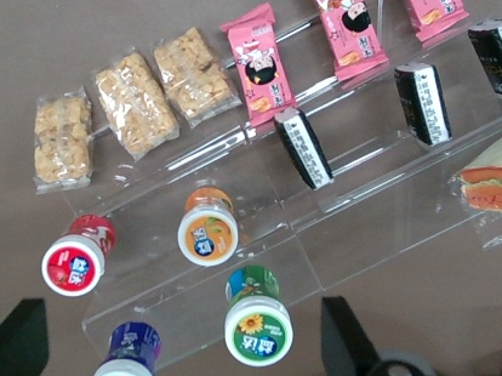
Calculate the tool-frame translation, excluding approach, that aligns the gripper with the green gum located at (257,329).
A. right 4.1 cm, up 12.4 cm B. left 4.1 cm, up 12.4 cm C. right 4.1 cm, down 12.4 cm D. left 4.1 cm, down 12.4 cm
C

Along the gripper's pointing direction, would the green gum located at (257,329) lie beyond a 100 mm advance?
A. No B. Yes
B

